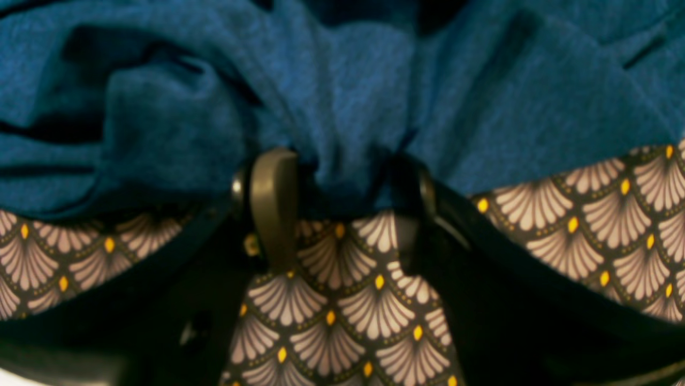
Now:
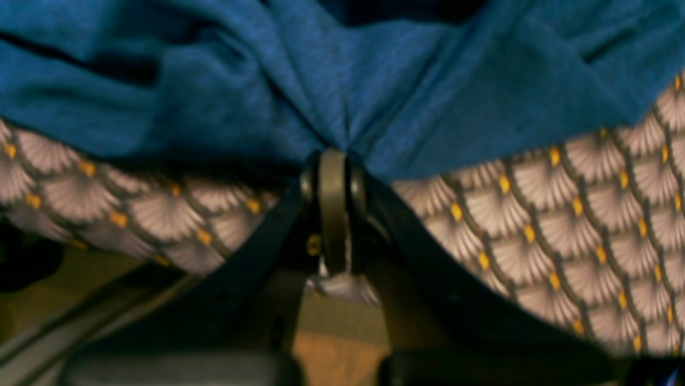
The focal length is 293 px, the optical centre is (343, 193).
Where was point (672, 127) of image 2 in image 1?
out of view
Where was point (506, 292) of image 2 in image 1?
hidden
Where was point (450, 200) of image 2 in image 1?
hidden
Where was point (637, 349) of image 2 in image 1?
out of view
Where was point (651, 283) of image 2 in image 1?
out of view
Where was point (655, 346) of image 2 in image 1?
out of view
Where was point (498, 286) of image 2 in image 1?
hidden
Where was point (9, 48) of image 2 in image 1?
out of view
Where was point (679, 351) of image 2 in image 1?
out of view
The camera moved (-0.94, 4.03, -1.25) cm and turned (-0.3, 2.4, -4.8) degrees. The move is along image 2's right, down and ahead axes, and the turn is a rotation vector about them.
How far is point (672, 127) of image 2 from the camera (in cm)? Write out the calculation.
In image 1: out of view, so can't triangulate
Depth ~ 14.1 cm
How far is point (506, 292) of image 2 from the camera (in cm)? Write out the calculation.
In image 1: hidden, so can't triangulate
Depth ~ 14.6 cm
